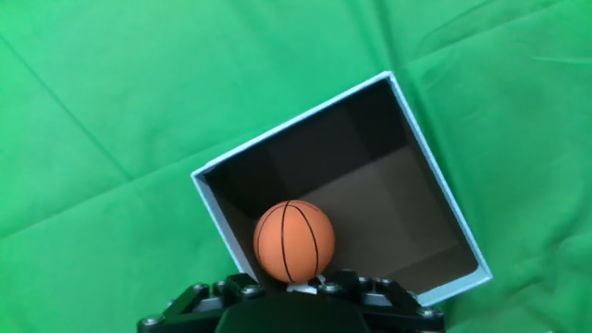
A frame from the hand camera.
Operator: How far away does the surface at <181, 166> sit from the point where this was shot (mm)? No need to be exact.
Robot: 351 millimetres
Operator: how far is the surface at <330, 214> from the surface at <509, 146> in real life
Report lengths in mm. No need to be exact.
Robot: 151 millimetres
Operator: please estimate depth for the surface at <509, 146>
Report lengths in mm. No need to be exact.
Robot: 332 millimetres
Operator: Could you check if the surface at <511, 160> is closer to the camera than 700 millimetres? (yes/no)
Robot: Yes
